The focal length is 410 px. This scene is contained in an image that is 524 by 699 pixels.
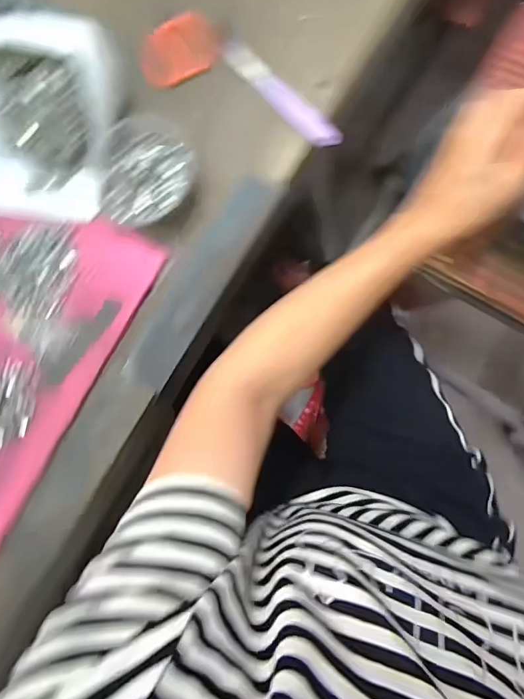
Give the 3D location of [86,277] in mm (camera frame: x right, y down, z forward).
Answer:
(-188, -80, 442)

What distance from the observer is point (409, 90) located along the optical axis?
3.171 ft

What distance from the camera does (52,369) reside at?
1.479 ft

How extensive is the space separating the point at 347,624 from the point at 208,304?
0.29m

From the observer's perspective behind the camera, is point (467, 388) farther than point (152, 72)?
Yes

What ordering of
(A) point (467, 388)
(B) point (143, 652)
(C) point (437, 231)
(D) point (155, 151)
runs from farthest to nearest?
(A) point (467, 388) > (D) point (155, 151) > (C) point (437, 231) > (B) point (143, 652)

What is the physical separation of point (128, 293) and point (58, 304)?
0.259 feet

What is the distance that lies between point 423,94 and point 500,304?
0.86 meters

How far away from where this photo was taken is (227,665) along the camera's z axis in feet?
0.65

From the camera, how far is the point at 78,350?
17.64 inches

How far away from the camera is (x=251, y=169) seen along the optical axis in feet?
1.41

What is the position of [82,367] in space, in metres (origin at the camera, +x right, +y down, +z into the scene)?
(-0.192, 0.016, 0.448)

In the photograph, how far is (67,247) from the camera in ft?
1.47

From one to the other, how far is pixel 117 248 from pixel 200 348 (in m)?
0.14

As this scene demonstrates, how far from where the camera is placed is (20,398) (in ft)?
1.48

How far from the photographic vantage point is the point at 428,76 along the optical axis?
0.97m

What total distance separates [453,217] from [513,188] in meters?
0.06

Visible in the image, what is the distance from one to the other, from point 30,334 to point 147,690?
37.8cm

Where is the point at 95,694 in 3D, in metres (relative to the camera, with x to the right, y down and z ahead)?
(-0.065, 0.133, 0.172)

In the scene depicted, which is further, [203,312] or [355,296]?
[203,312]

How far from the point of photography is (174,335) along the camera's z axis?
429 millimetres

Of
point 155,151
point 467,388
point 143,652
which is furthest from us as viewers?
point 467,388
